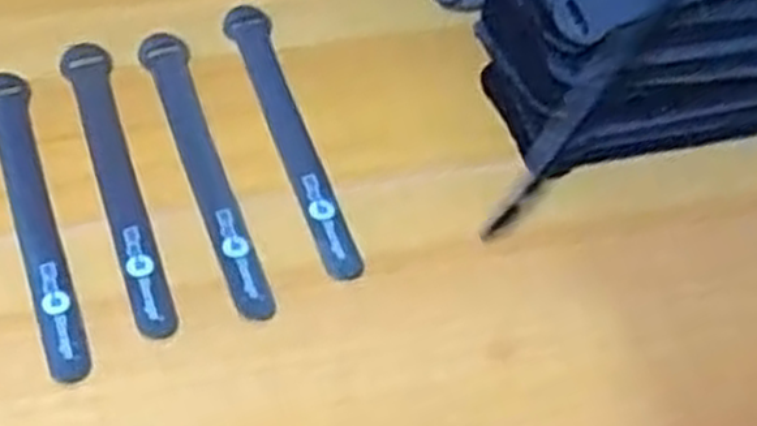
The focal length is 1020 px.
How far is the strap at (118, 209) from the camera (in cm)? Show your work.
Edge pixels: (80, 44), (166, 338)
Actual span ~ 15.6 cm
Span in pixels = sqrt((166 - 80)**2 + (338 - 44)**2) = 306 px
Depth = focal length * actual span / span in pixels = 1020 * 15.6 / 306 = 52.0 cm
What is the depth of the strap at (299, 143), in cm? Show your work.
Edge pixels: (238, 5), (355, 279)
Actual span ~ 15.8 cm
Span in pixels = sqrt((355 - 238)**2 + (279 - 5)**2) = 298 px
Depth = focal length * actual span / span in pixels = 1020 * 15.8 / 298 = 54.1 cm
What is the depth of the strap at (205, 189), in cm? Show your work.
Edge pixels: (156, 34), (266, 320)
Actual span ~ 15.9 cm
Span in pixels = sqrt((266 - 156)**2 + (320 - 34)**2) = 306 px
Depth = focal length * actual span / span in pixels = 1020 * 15.9 / 306 = 53.0 cm
